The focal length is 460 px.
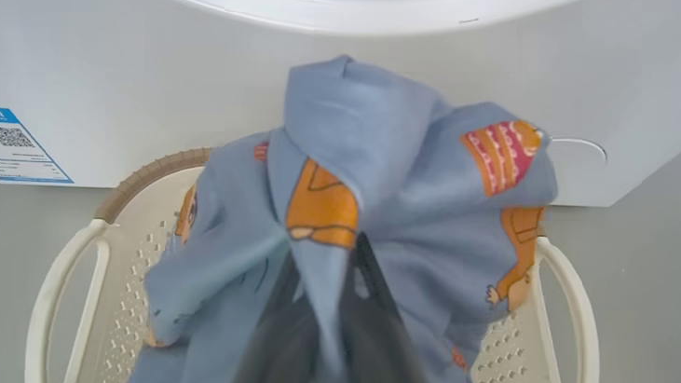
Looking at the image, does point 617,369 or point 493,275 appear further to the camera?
point 617,369

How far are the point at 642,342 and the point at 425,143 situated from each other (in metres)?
0.429

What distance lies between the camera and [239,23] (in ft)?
0.814

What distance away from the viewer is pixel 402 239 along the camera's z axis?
0.101 m

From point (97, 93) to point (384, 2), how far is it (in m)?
0.196

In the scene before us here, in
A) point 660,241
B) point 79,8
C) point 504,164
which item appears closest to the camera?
point 504,164

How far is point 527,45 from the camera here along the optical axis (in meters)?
0.267

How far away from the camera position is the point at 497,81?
11.66 inches

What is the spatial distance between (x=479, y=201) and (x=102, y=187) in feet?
1.431

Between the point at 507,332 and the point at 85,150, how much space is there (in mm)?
351

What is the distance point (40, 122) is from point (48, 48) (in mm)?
86

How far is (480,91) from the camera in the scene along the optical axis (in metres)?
0.304

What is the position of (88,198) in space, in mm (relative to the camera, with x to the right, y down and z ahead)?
(-250, 7, 450)

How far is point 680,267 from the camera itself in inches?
17.93

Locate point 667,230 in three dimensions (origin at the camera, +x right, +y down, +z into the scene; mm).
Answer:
(342, 41, 475)

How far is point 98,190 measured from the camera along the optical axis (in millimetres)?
453

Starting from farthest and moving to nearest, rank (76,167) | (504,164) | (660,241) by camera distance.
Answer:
(660,241) > (76,167) > (504,164)

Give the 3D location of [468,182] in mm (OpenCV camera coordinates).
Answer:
(29, -2, 106)

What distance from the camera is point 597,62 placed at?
282 millimetres

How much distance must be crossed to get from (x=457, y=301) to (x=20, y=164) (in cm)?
39.6

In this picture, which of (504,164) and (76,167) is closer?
(504,164)

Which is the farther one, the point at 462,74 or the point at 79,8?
the point at 462,74

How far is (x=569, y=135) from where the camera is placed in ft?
1.172
